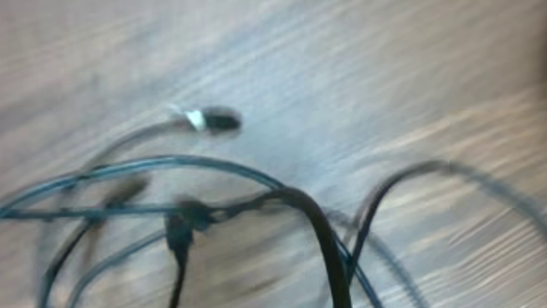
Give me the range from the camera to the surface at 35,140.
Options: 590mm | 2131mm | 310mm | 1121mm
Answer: 310mm
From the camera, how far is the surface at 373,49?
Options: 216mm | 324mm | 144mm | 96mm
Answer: 324mm
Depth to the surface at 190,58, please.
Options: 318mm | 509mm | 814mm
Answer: 318mm
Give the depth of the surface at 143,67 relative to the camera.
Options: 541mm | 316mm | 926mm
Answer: 316mm
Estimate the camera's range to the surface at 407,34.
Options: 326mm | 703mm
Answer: 326mm
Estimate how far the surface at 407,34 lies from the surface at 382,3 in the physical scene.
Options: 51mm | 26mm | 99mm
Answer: 26mm
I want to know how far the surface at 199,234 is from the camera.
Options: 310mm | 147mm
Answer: 310mm
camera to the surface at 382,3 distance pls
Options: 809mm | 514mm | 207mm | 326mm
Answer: 326mm
